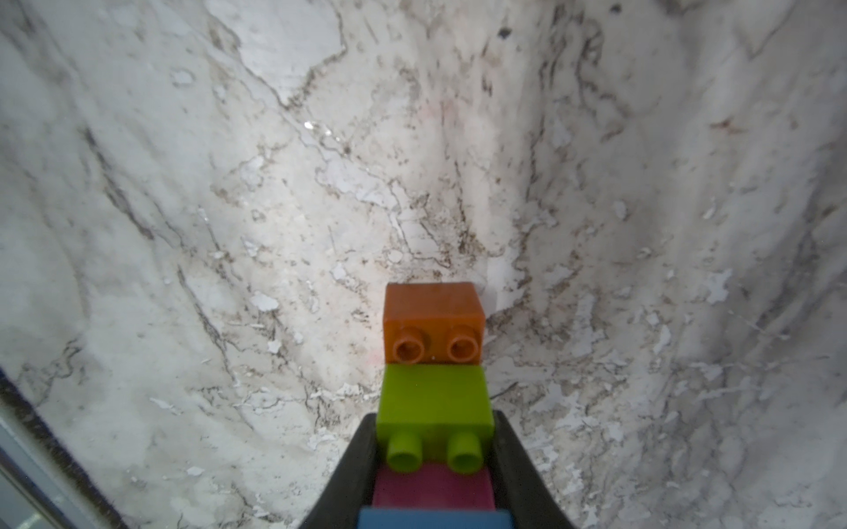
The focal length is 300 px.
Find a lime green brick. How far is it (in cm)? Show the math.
Position in the image: (433, 415)
Opposite edges: (377, 417), (493, 419)
Apparent span = √((493 - 377)² + (419 - 417)²) = 116 px
True span ≈ 2.9 cm
Depth = focal length × true span / apparent span = 300 × 2.9 / 116 = 7.5 cm
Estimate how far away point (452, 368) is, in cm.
8.8
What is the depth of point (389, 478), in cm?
7.0
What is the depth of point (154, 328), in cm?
10.6
